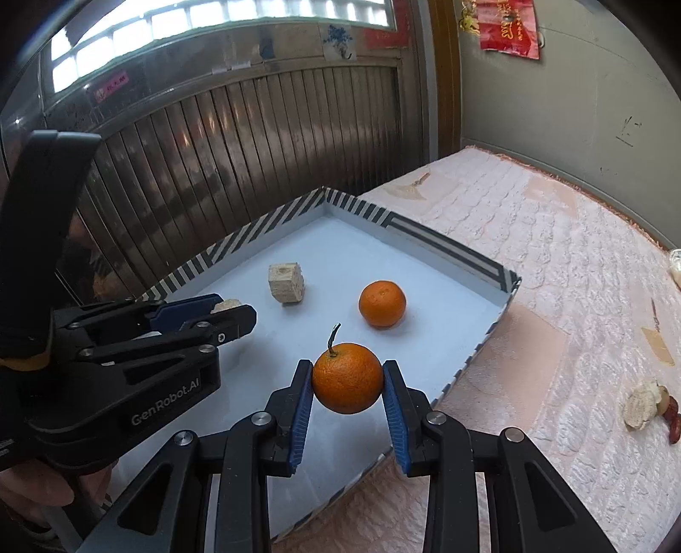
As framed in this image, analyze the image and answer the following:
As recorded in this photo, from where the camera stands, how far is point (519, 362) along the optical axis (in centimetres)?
14.8

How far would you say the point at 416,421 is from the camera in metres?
0.074

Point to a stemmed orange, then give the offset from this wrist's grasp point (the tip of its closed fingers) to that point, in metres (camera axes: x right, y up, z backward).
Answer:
(347, 378), offset (0.001, 0.006, 0.026)

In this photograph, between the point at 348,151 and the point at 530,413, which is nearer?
the point at 530,413

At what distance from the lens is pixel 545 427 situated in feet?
0.376

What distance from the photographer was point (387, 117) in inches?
18.09

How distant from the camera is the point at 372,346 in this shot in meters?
0.175

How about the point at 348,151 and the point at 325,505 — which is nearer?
the point at 325,505

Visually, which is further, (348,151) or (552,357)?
(348,151)

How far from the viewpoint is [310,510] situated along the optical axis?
107mm

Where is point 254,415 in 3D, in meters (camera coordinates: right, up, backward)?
(-0.028, -0.036, -0.076)

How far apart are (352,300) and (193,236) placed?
0.898 ft

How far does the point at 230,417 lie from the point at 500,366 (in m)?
0.182

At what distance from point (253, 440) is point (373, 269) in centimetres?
18.1

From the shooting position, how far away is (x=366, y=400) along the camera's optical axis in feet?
0.347

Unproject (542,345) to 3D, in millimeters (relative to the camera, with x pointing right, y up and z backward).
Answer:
(151, -32, -153)

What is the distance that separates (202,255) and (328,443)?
0.196 meters

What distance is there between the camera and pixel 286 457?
6.4 cm

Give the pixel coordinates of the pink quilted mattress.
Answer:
(574,272)
